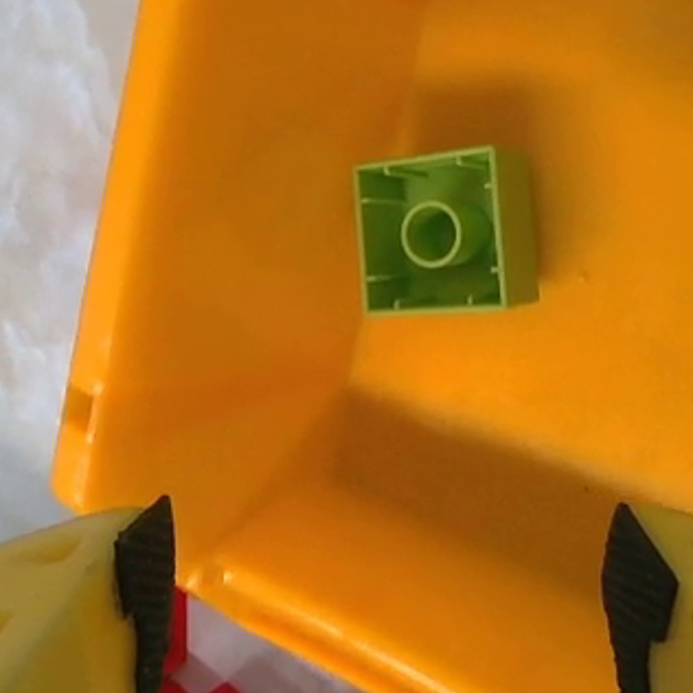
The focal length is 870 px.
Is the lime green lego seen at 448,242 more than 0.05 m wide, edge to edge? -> no
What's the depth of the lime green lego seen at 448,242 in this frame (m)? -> 0.176
